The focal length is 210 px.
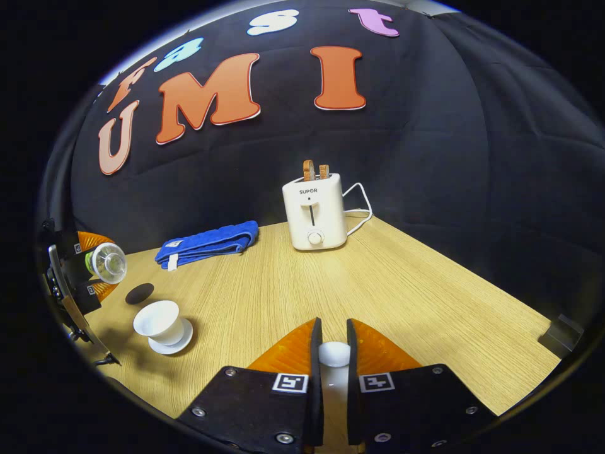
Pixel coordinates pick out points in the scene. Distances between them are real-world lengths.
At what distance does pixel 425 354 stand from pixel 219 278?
1.327ft

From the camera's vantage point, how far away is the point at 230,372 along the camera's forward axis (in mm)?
65

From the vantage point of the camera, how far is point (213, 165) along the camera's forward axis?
605 millimetres

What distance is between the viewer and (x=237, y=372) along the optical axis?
0.066 metres

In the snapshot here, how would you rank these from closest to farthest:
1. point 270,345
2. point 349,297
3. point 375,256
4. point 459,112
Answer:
point 270,345 → point 349,297 → point 375,256 → point 459,112

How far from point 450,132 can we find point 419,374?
0.809m

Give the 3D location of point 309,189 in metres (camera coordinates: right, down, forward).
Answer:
(0.014, -0.090, 0.424)

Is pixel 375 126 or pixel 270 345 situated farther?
pixel 375 126

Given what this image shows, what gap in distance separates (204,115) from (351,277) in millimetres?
690

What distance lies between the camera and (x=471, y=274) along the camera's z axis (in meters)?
0.242

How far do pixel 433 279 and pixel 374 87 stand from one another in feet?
2.386

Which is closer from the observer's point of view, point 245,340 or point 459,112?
point 245,340

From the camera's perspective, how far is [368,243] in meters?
0.459

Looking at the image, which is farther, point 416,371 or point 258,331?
point 258,331

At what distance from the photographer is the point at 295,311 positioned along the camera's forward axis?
0.267 m

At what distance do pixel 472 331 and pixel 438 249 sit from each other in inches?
25.72

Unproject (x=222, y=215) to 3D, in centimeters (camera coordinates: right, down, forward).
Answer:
(-28.6, -4.5, 68.5)

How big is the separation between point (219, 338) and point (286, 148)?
613 mm

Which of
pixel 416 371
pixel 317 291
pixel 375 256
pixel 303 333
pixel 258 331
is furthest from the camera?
pixel 375 256

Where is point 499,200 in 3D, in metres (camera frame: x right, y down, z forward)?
(0.702, -0.118, 0.465)

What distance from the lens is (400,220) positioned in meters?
0.778

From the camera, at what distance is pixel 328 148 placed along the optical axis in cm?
63.9

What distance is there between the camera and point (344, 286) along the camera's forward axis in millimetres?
308
